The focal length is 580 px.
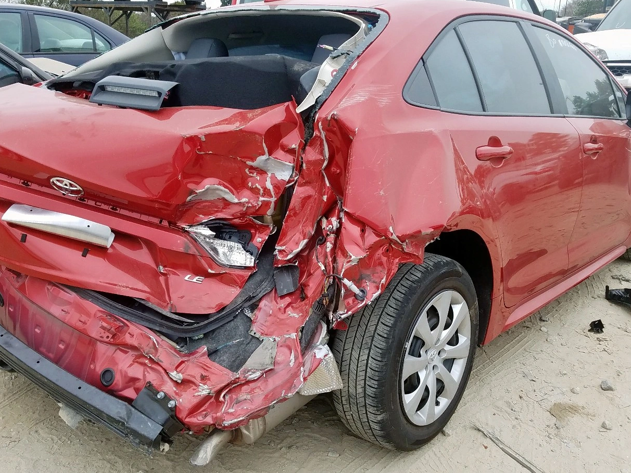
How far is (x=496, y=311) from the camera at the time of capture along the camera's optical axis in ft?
8.60

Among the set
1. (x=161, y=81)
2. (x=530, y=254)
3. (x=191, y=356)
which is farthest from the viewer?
(x=530, y=254)

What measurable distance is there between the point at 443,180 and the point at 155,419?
4.06 feet

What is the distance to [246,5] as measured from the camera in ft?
9.52

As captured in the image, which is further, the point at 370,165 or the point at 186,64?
the point at 186,64

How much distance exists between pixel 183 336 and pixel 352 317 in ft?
2.00

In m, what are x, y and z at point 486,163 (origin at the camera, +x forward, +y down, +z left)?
(2.29, -0.28, -0.66)

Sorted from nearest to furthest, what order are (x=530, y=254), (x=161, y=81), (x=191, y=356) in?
(x=191, y=356)
(x=161, y=81)
(x=530, y=254)

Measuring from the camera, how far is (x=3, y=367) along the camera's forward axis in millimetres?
2153

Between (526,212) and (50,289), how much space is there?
1.94 m

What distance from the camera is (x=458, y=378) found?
7.94ft

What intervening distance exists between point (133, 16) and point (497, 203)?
79.0 ft

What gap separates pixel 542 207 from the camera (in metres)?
2.66

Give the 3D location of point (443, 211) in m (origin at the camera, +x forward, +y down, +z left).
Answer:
(2.03, -0.09, -0.44)

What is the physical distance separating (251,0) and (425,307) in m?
5.01

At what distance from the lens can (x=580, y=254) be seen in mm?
3229

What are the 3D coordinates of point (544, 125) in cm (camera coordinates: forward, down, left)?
(272, -51, -105)

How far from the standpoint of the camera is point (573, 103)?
3.14m

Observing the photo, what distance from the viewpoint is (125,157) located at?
1.80 metres

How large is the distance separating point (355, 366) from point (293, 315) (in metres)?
0.35

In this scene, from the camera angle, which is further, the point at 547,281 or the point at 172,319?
the point at 547,281

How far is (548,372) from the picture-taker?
2.99 m

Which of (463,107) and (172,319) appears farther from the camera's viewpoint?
(463,107)
